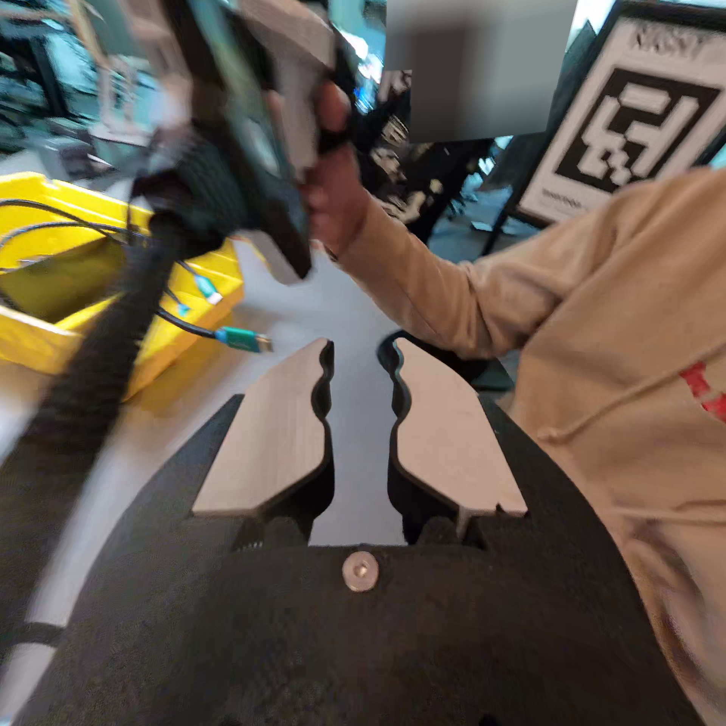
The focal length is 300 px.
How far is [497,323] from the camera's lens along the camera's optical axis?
15.36 inches

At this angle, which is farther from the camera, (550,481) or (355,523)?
(355,523)

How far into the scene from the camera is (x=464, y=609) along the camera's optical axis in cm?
4.6

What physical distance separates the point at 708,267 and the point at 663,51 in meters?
0.441

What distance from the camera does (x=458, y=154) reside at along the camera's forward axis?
865 mm

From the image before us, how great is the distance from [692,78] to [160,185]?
720 millimetres

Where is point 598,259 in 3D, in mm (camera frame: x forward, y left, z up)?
(319, -247, 108)

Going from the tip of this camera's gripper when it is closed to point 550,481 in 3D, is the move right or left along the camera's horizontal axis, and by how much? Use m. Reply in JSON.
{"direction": "right", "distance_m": 0.043}

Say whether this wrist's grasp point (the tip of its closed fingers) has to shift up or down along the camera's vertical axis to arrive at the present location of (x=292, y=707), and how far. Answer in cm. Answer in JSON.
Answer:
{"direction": "down", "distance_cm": 5.1}

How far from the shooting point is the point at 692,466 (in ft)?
0.756

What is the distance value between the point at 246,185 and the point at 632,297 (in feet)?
1.107

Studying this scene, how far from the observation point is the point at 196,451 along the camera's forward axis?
0.075 meters

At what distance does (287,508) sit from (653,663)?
64 mm

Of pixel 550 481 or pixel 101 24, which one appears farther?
pixel 101 24

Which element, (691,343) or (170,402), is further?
(170,402)

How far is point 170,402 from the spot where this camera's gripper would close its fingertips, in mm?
276

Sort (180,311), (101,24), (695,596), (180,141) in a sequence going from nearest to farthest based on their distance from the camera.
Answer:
(180,141)
(695,596)
(180,311)
(101,24)

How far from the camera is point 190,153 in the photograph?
3.44 inches

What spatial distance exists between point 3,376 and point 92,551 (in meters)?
0.216

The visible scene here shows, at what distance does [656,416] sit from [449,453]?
282mm

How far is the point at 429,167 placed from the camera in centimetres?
88.7

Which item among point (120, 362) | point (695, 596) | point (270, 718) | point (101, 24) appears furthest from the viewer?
point (101, 24)

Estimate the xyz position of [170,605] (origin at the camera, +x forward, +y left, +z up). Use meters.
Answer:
(0.046, 0.029, -0.036)

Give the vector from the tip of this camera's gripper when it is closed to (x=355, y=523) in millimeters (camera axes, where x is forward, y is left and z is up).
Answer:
(135, 7, -156)

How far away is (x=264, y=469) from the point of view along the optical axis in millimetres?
71

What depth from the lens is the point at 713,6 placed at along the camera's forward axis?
0.398 meters

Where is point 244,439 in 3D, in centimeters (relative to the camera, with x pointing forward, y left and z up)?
(7.8, 3.0, -2.0)
